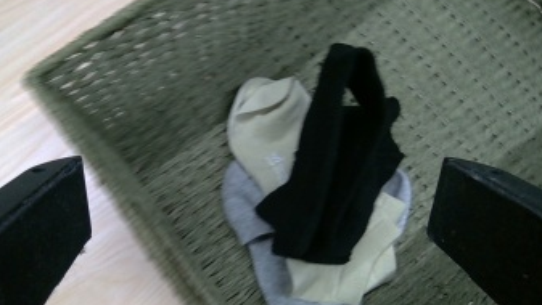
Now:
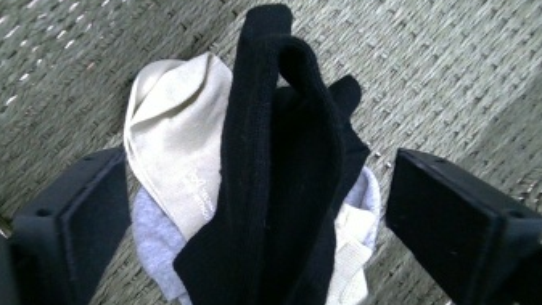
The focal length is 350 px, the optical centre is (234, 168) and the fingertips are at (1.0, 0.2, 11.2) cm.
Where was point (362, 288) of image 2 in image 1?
[392, 262]
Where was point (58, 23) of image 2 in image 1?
[205, 42]
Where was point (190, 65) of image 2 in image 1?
[279, 83]
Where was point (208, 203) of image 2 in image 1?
[283, 173]
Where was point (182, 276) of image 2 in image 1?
[262, 214]
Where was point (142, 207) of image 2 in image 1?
[234, 172]
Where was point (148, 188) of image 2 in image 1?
[241, 159]
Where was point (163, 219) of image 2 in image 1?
[248, 181]
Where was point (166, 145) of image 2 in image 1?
[256, 133]
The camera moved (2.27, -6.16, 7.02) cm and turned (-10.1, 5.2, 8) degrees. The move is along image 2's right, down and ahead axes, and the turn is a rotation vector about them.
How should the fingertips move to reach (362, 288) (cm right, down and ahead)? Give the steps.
In image 1: (392, 262)
Lens distortion: small
Without the rotation = (392, 262) rotated by (10.1, -5.2, -8) degrees = (358, 177)
Disparity in y = 177 − 288 = -111 px
Pixels from centre = 177 − 168 = 9 px
Depth = (focal length × move down − pixels from centre × move ahead) ÷ disparity = (350 × (-6.16) − 9 × 7.02) ÷ (-111) = (-2156 − 63.18) ÷ (-111) = -2219.18 ÷ (-111) = 20.0 cm
Right of the camera = (x − centre x) × depth ÷ focal length = (362 − 234) × 20.0 ÷ 350 = 7.3 cm
Down from the camera = (y − centre y) × depth ÷ focal length = (288 − 168) × 20.0 ÷ 350 = 6.9 cm
Offset = (right, down, depth) − fingertips = (7.3, 6.9, 20.0) − (1.0, 0.2, 11.2) = (6.3, 6.7, 8.8) cm
Is that point where the fingertips would close? no
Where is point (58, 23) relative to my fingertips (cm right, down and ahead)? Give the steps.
In image 1: (205, 42)
Lens distortion: small
Without the rotation = (205, 42) rotated by (10.1, -5.2, -8) degrees = (145, -27)
Disparity in x = 145 − 58 = 87 px
Pixels from centre = 145 − 234 = -89 px
Depth = (focal length × move right − pixels from centre × move ahead) ÷ disparity = (350 × 2.27 − (-89) × 7.02) ÷ 87 = (794.5 − (-624.78)) ÷ 87 = 1419.28 ÷ 87 = 16.3 cm
Right of the camera ≈ -8.3 cm
Down from the camera ≈ -6.9 cm
Offset = (right, down, depth) − fingertips = (-8.3, -6.9, 16.3) − (1.0, 0.2, 11.2) = (-9.3, -7.1, 5.1) cm
Is that point where the fingertips would close? no
